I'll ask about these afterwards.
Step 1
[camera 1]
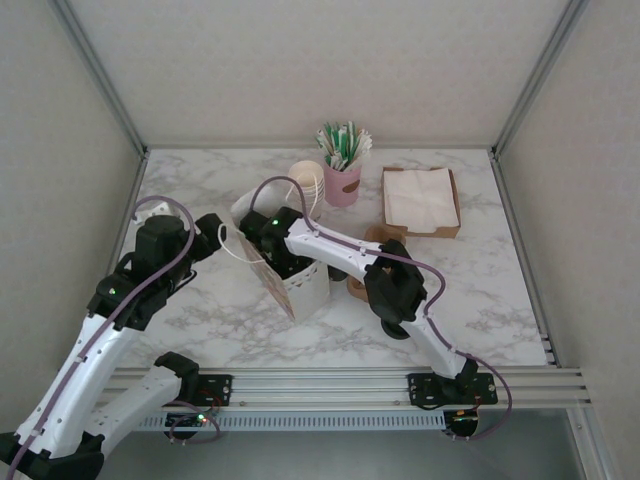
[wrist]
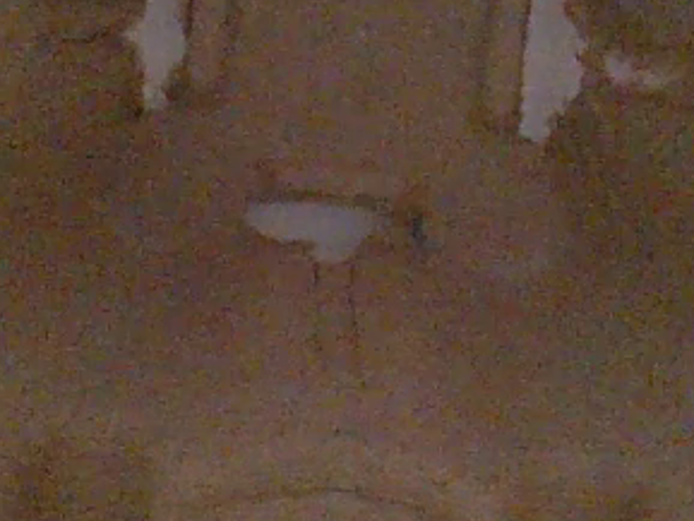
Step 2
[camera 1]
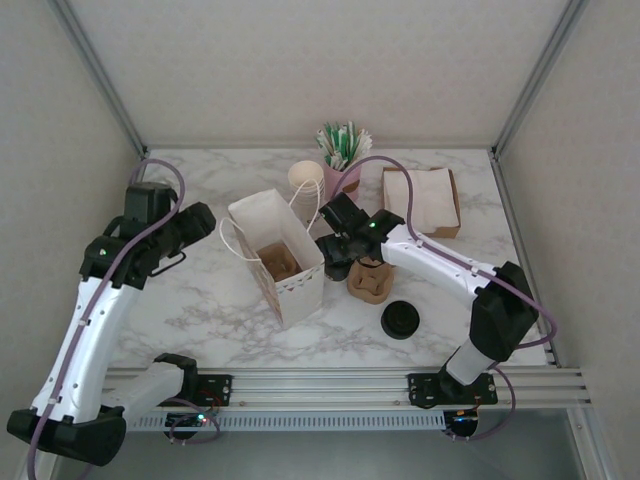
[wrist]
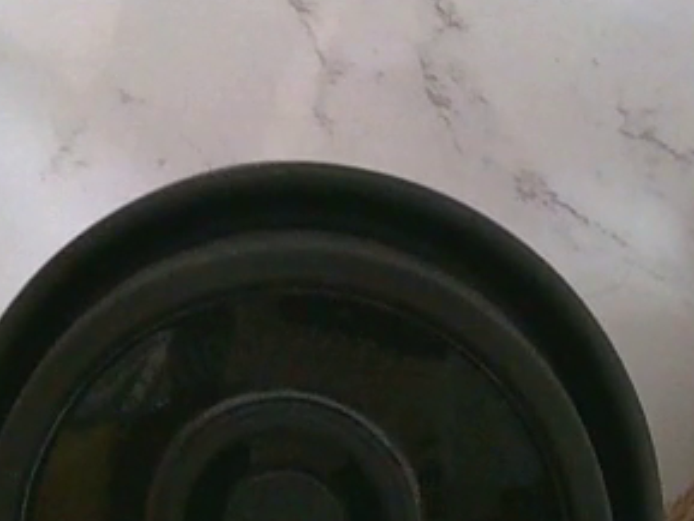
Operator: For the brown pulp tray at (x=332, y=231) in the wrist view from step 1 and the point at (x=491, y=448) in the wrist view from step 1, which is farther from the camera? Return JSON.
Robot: {"estimate": "brown pulp tray at (x=332, y=231) in the wrist view from step 1"}
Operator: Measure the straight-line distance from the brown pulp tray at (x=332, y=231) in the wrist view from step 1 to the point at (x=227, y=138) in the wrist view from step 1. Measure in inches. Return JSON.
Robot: {"estimate_in": 0.7}
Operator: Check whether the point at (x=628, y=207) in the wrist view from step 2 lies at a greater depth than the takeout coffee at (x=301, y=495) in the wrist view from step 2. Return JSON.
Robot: {"estimate": true}
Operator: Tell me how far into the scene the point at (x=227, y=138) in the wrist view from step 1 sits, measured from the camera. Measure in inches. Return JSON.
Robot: {"estimate_in": 4.6}
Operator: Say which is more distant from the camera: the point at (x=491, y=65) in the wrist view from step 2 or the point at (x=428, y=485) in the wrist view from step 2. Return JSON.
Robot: {"estimate": "point at (x=491, y=65) in the wrist view from step 2"}
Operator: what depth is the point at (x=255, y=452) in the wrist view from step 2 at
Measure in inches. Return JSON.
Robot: {"estimate_in": 4.0}
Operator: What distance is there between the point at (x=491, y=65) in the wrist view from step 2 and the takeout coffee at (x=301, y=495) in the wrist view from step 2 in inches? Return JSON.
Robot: {"estimate_in": 5.9}
